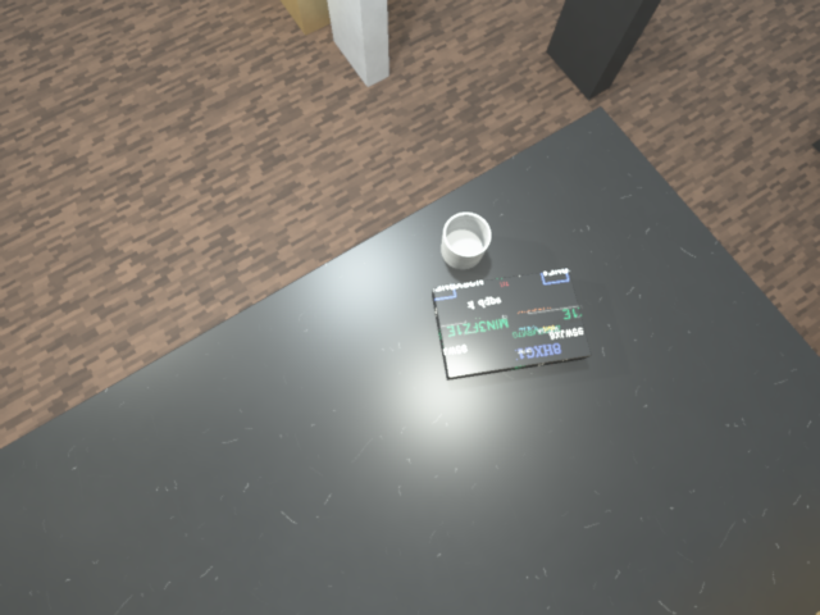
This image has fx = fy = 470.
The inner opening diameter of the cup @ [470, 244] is 0.055 m.
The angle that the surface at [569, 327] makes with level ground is 0°.
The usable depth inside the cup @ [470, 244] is 0.044 m.
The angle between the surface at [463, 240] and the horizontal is 0°.
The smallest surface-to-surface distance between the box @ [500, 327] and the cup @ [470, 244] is 0.027 m.
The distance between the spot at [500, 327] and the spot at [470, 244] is 0.125 m.
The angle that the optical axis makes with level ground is 74°.
